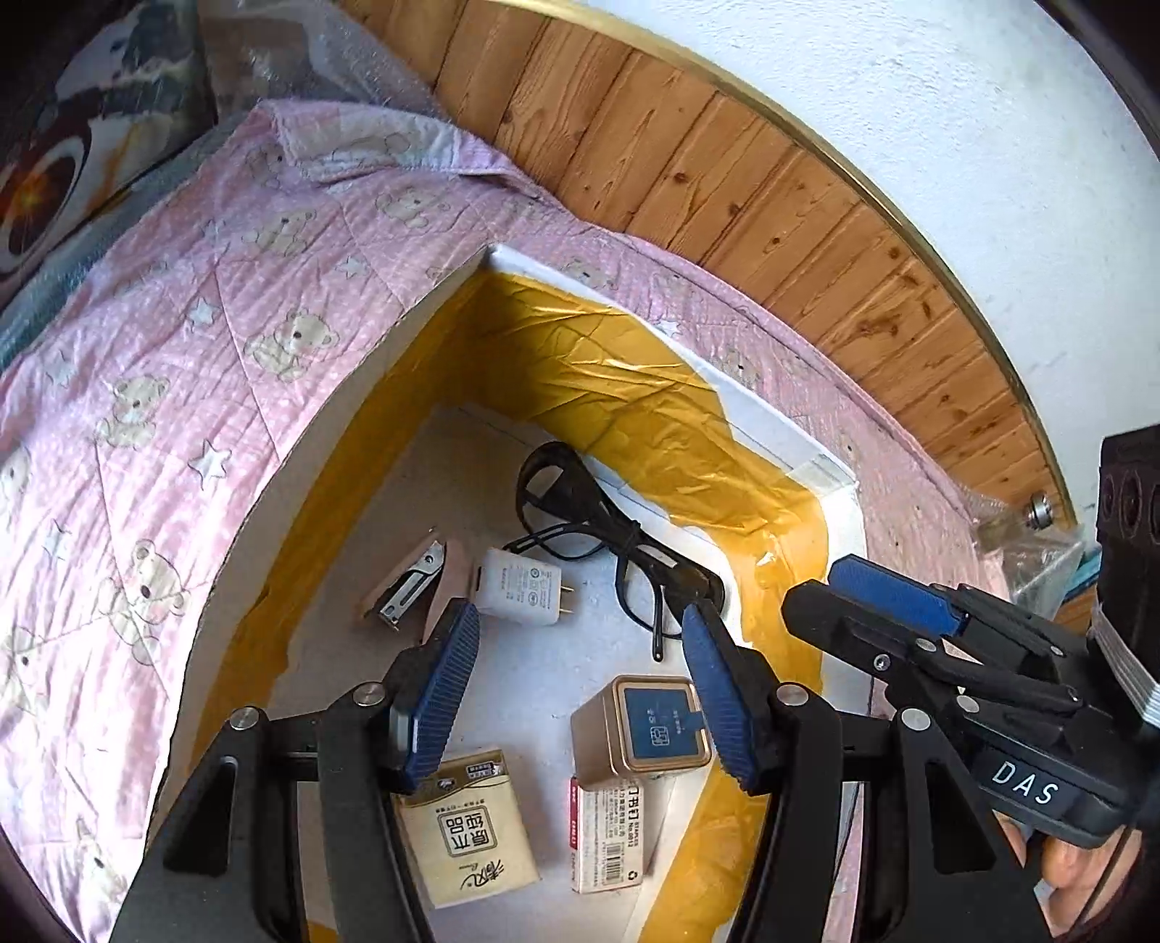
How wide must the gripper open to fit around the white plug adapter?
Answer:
4.3 centimetres
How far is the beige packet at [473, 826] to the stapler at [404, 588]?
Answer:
11.5 centimetres
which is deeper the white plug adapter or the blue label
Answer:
the white plug adapter
